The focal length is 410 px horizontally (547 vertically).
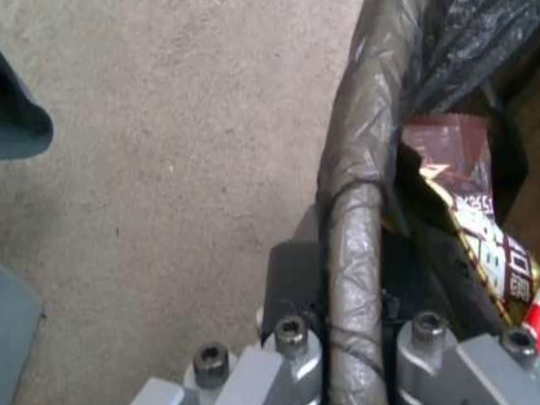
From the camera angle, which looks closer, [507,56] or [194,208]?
[507,56]

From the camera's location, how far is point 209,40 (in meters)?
0.44

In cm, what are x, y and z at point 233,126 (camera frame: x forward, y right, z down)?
(41.3, -3.5, -5.5)

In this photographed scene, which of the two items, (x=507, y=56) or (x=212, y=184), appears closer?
(x=507, y=56)

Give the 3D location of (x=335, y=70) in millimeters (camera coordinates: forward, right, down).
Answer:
(434, 69, -103)

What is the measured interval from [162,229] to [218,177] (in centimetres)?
6.2

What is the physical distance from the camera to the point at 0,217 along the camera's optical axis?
381mm

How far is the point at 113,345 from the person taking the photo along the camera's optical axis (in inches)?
13.82

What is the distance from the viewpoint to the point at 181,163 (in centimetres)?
39.8

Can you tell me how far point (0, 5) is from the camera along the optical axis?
17.43 inches

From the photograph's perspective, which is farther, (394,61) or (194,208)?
(194,208)

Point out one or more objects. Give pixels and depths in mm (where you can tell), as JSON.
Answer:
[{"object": "trash bin", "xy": [357, 265], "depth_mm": 106}, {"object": "brown wrapper", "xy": [480, 224]}]

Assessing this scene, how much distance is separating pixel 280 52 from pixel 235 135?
84 mm

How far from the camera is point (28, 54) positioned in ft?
1.40

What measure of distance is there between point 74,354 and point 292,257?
29.1 cm

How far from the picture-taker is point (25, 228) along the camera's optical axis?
1.242 feet

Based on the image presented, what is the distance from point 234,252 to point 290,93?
0.441 feet

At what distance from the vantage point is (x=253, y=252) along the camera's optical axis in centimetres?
39.5
